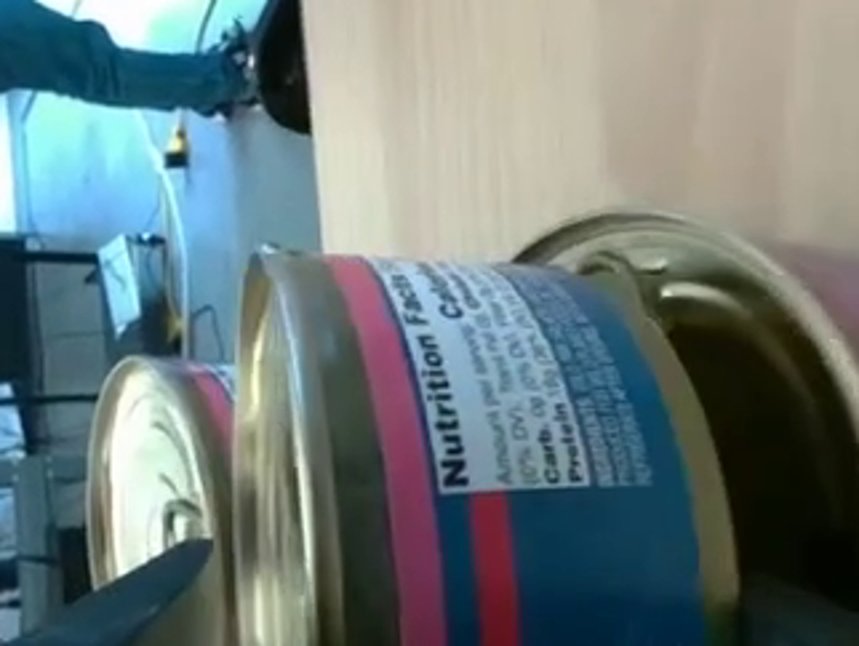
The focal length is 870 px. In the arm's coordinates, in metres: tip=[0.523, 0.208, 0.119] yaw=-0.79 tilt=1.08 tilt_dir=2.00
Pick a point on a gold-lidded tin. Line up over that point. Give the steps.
Gold-lidded tin: pixel (153, 505)
Spot straight below the gripper: (799, 527)
Gap right in the picture ≈ -0.087 m
Gap up in the picture ≈ -0.001 m
Picture right, in the arm's axes = (cos(yaw), sin(yaw)) = (cos(-0.79), sin(-0.79)) = (0.704, -0.710)
Picture up, in the arm's axes = (-sin(yaw), cos(yaw)) = (0.710, 0.704)
Move = gap right × picture right + gap up × picture up = -0.087 × (0.704, -0.710) + (-0.001) × (0.710, 0.704) = (-0.062, 0.061) m
Goal = tip + move = (0.523, 0.208) + (-0.062, 0.061) = (0.461, 0.269) m
Distance to move = √((-0.062)² + 0.061²) = 0.087 m
Already lined up (within 0.02 m)? 0.087 ≥ 0.02, so no
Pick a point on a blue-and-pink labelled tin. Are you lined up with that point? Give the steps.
Blue-and-pink labelled tin: pixel (484, 548)
Spot straight below the gripper: (799, 527)
Gap right in the picture ≈ 0.025 m (as if seen from straight overhead; perspective puts the point's pixel left of the landing spot)
Gap up in the picture ≈ 0.009 m (as if seen from straight overhead; perspective puts the point's pixel below the landing spot)
Picture right, in the arm's axes = (cos(yaw), sin(yaw)) = (cos(-0.79), sin(-0.79)) = (0.704, -0.710)
Picture up, in the arm's axes = (-sin(yaw), cos(yaw)) = (0.710, 0.704)
Move = gap right × picture right + gap up × picture up = 0.025 × (0.704, -0.710) + 0.009 × (0.710, 0.704) = (0.024, -0.011) m
Goal = tip + move = (0.523, 0.208) + (0.024, -0.011) = (0.547, 0.197) m
Distance to move = √(0.024² + (-0.011)²) = 0.026 m
Lined up (within 0.02 m)? 0.026 ≥ 0.02, so no
